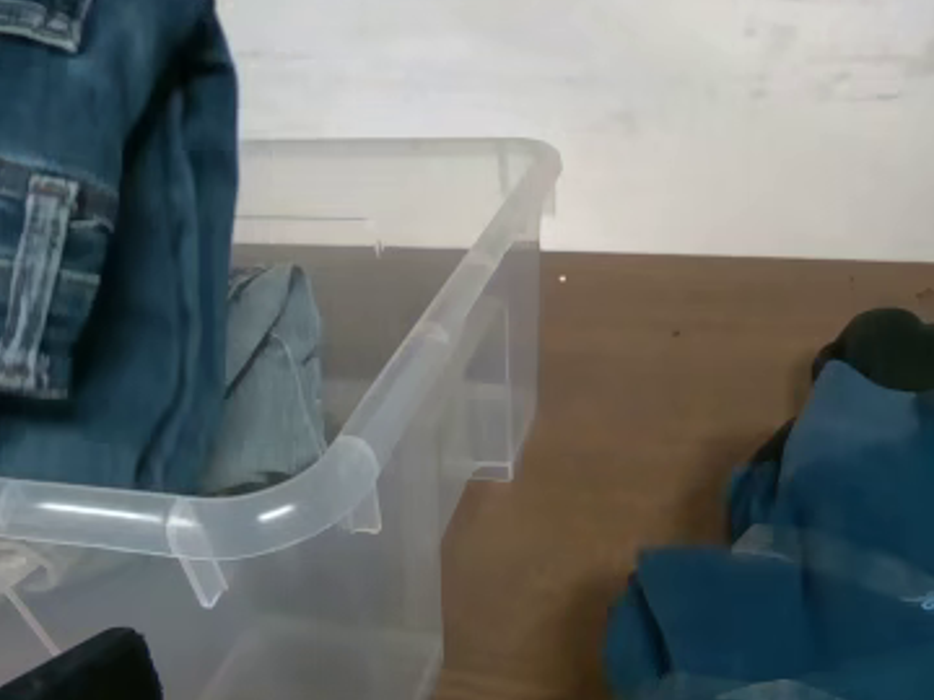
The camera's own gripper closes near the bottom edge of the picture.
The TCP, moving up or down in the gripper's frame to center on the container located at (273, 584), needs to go 60mm down.
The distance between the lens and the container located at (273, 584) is 201mm.
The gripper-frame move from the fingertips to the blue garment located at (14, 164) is 172mm to the left, 20mm up and 191mm forward.
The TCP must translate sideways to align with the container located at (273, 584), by 69mm to the left.
